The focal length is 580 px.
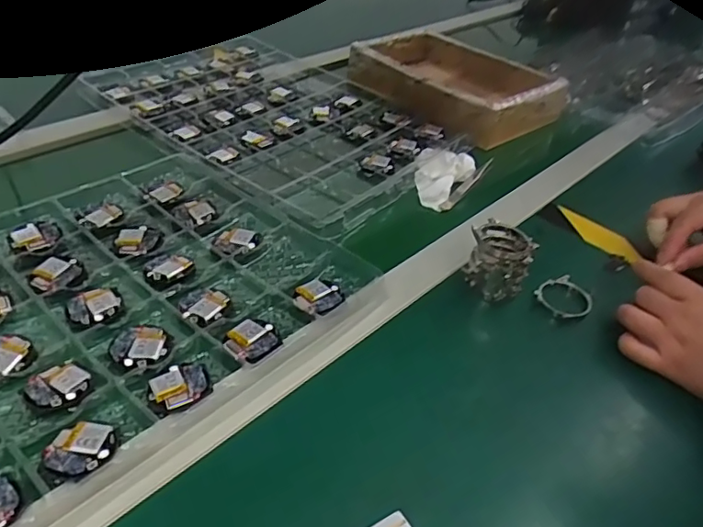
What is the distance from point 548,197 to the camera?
630mm

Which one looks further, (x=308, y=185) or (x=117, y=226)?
(x=308, y=185)

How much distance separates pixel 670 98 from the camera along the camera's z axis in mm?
873

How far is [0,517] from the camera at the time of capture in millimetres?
317

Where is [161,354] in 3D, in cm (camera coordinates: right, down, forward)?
(-13.9, 6.7, 42.2)

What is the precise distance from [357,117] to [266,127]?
0.402 feet

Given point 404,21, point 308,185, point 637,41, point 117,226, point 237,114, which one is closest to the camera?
point 117,226

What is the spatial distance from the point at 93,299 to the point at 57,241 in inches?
3.52

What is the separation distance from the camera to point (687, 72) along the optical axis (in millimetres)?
926

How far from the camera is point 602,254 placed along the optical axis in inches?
22.76

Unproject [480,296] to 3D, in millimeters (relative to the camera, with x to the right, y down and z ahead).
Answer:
(115, 29, 517)

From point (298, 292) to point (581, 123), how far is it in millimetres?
610

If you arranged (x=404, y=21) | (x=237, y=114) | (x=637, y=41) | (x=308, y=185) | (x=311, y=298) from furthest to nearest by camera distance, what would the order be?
1. (x=404, y=21)
2. (x=637, y=41)
3. (x=237, y=114)
4. (x=308, y=185)
5. (x=311, y=298)

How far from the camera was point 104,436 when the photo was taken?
14.14 inches

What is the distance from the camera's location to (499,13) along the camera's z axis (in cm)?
127.4

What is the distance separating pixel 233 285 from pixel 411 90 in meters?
0.420

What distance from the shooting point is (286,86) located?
0.821 m

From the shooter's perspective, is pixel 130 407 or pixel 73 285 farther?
pixel 73 285

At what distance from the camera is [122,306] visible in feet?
1.516

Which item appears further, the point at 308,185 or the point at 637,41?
the point at 637,41

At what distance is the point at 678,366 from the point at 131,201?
1.663ft

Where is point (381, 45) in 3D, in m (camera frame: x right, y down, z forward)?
(0.045, -0.324, 0.861)

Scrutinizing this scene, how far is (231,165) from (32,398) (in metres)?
0.352
